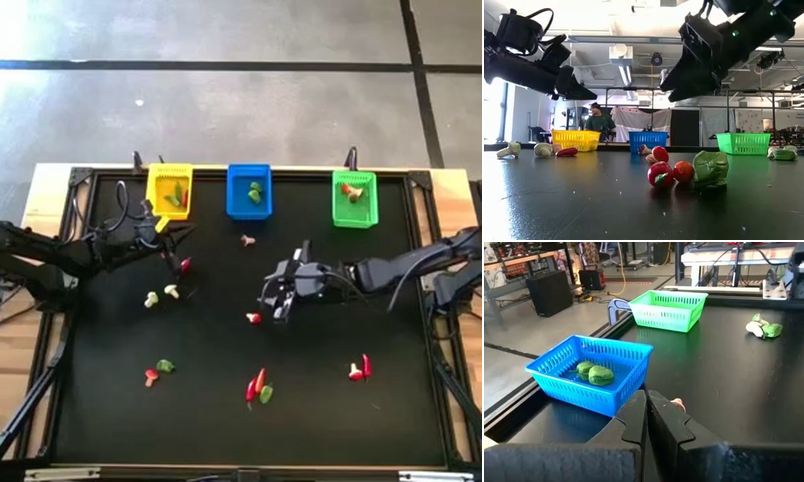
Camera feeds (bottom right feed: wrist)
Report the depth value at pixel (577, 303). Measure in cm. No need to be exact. Roughly 374 cm.
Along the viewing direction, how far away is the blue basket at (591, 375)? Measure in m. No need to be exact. Maybe 0.32 m.
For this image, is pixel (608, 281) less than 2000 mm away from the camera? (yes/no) no
